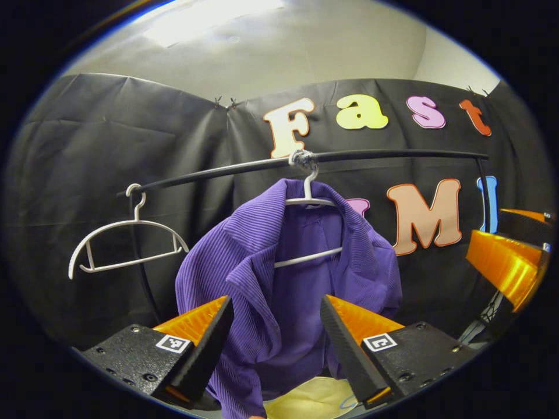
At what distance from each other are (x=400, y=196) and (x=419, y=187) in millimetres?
101

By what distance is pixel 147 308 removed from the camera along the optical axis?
444mm

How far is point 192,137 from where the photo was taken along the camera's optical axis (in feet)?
2.535

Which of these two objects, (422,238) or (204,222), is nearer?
(422,238)

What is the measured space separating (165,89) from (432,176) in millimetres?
1284

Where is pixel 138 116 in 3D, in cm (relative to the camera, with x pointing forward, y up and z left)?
(50.5, 43.6, 57.3)

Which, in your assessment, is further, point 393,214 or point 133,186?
point 393,214

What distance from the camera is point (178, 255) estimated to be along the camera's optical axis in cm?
60.7

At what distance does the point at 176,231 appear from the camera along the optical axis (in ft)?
2.066

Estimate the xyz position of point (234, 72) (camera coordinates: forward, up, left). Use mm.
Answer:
(1087, 1268, 355)

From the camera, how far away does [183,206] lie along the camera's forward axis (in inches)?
26.70

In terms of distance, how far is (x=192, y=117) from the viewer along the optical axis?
0.782 m

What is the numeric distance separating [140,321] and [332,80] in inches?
61.18

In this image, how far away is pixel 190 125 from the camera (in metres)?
0.763

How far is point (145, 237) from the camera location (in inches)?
20.49

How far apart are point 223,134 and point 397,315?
53.80 inches

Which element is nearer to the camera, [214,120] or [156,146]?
[156,146]
